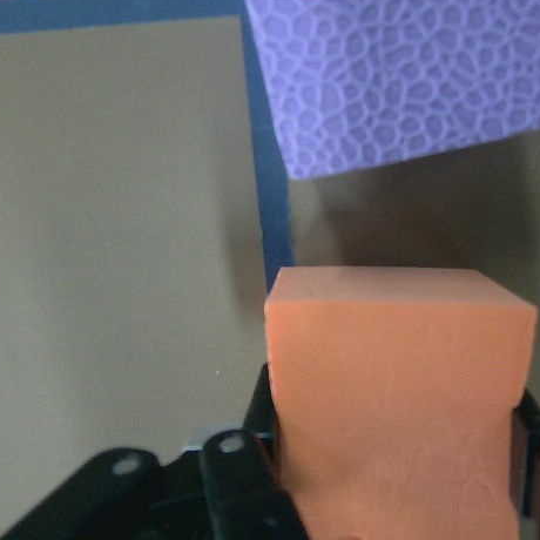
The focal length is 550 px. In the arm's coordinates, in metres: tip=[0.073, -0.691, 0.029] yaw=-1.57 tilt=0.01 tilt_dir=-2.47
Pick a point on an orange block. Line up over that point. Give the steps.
Orange block: at (397, 341)
Spot straight below the gripper: (387, 389)
Offset right in the picture ≈ 0.001 m
Offset up in the picture ≈ 0.026 m
Picture right, in the arm's axes = (cos(yaw), sin(yaw)) = (cos(-1.57), sin(-1.57)) = (0.001, -1.000)
Picture up, in the arm's axes = (-sin(yaw), cos(yaw)) = (1.000, 0.001)
Move = offset right × picture right + offset up × picture up = 0.001 × (0.001, -1.000) + 0.026 × (1.000, 0.001) = (0.026, -0.001) m
Target = tip + move = (0.073, -0.691) + (0.026, -0.001) = (0.099, -0.692) m
Distance to move = √(0.026² + (-0.001)²) = 0.026 m
Lined up before moving (within 0.02 m)? 0.026 ≥ 0.02, so no
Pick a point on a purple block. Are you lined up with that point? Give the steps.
Purple block: at (409, 71)
Spot straight below the gripper: (387, 389)
Offset right in the picture ≈ 0.002 m
Offset up in the picture ≈ 0.083 m
Picture right, in the arm's axes = (cos(yaw), sin(yaw)) = (cos(-1.57), sin(-1.57)) = (0.001, -1.000)
Picture up, in the arm's axes = (-sin(yaw), cos(yaw)) = (1.000, 0.001)
Move = offset right × picture right + offset up × picture up = 0.002 × (0.001, -1.000) + 0.083 × (1.000, 0.001) = (0.083, -0.002) m
Target = tip + move = (0.073, -0.691) + (0.083, -0.002) = (0.156, -0.693) m
Distance to move = √(0.083² + (-0.002)²) = 0.083 m
Lined up (within 0.02 m)? 0.083 ≥ 0.02, so no
